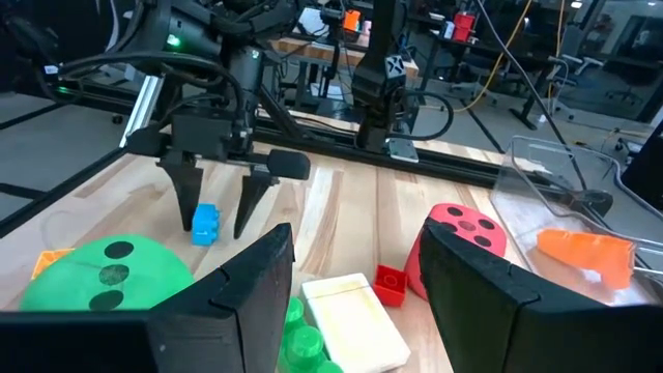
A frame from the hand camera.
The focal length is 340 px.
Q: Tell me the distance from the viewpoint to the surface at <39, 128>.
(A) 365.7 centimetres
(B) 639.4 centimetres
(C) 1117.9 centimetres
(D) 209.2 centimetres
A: (D)
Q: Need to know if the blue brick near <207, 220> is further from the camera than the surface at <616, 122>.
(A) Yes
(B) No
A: (B)
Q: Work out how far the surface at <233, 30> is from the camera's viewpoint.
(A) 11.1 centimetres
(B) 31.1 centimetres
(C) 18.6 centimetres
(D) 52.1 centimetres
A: (B)
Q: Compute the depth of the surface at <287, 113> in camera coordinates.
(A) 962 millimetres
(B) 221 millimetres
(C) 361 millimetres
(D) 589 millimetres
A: (D)
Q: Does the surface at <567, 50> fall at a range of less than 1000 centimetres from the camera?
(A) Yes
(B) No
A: (A)
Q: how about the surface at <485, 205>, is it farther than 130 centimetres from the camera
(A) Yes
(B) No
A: (B)
